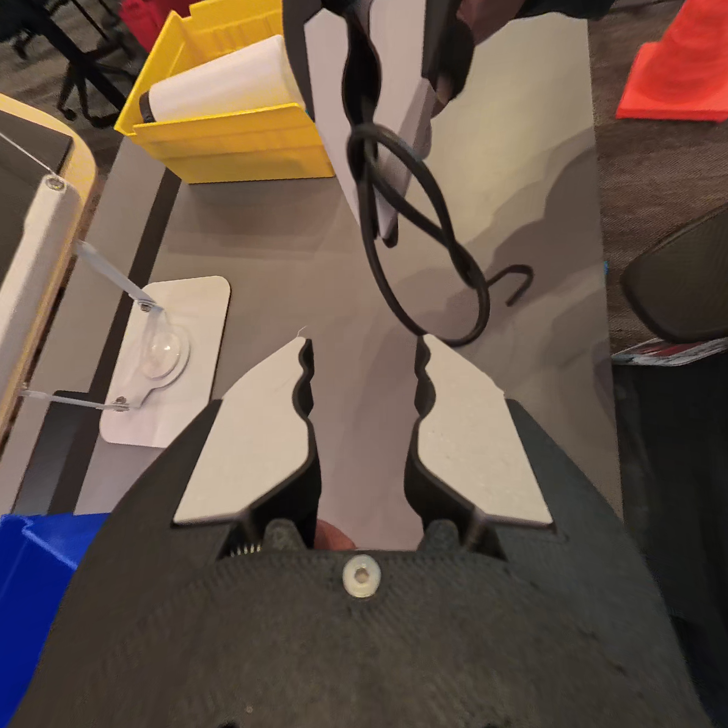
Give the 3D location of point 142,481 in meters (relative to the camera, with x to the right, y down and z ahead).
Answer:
(-0.049, 0.026, 0.068)

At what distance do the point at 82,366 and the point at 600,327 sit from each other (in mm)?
645

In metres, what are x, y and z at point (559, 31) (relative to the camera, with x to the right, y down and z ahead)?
(0.229, -0.390, 0.359)

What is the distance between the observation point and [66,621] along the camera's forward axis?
47 mm

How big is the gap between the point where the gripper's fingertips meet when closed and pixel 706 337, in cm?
22.1

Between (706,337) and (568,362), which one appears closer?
(706,337)

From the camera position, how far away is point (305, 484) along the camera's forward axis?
0.071 metres

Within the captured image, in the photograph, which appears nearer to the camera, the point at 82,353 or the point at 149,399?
the point at 149,399

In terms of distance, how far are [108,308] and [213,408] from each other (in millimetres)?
520

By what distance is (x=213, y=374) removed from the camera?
37.0 centimetres

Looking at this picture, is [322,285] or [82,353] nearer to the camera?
[322,285]

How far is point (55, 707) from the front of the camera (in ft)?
0.131

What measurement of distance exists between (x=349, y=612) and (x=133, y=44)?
11.927 ft

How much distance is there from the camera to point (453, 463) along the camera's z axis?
0.235 ft

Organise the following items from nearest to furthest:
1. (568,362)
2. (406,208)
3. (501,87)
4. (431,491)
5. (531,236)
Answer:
1. (431,491)
2. (406,208)
3. (568,362)
4. (531,236)
5. (501,87)

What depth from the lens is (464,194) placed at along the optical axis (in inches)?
13.34

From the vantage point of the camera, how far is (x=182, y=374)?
384 millimetres

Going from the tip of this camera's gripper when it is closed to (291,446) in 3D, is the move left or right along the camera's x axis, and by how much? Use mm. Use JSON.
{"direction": "left", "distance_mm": 18}

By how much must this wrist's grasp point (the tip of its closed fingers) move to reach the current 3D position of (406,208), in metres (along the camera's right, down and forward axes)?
(0.020, -0.064, 0.002)

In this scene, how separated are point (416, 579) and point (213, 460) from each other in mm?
51

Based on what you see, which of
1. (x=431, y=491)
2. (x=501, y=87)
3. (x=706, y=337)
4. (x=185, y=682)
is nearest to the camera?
(x=185, y=682)

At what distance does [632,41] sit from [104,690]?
1.888 metres

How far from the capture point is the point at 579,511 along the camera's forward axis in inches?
2.43

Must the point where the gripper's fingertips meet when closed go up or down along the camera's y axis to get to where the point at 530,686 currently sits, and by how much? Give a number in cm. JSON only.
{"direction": "down", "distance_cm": 5.1}

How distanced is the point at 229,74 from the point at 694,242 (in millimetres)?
477

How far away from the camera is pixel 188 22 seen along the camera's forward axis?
1.446 ft

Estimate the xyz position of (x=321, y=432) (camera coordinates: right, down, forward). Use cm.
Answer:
(-4.4, 7.0, 31.5)
